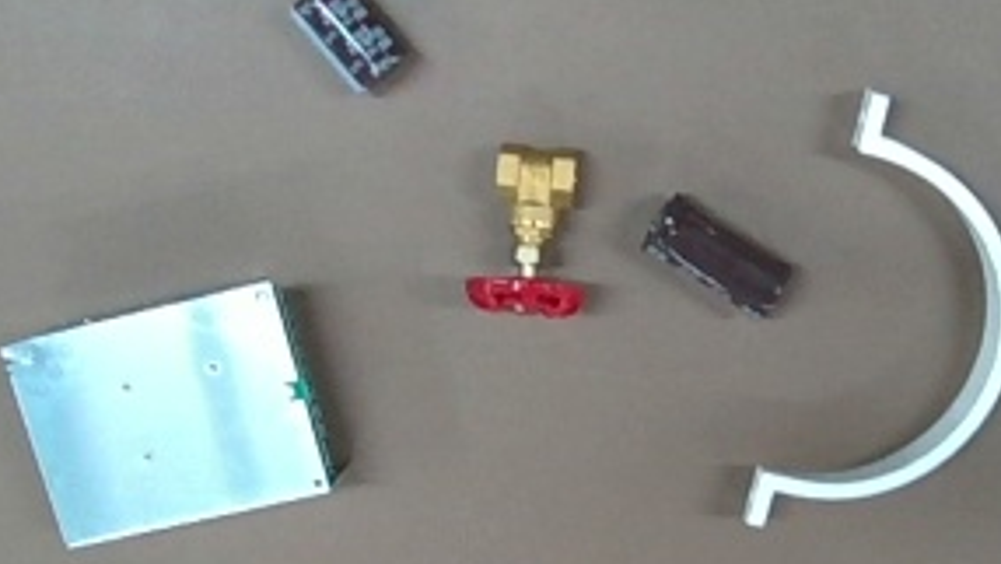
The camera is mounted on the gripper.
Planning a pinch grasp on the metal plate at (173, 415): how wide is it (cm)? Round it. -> That'd be about 13 centimeters.
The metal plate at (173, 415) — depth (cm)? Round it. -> 61 centimeters.
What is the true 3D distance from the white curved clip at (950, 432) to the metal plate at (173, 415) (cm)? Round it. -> They're about 34 centimeters apart.
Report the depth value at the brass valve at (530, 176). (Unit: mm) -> About 587 millimeters.
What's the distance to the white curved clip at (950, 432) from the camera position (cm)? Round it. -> It's roughly 60 centimeters from the lens.
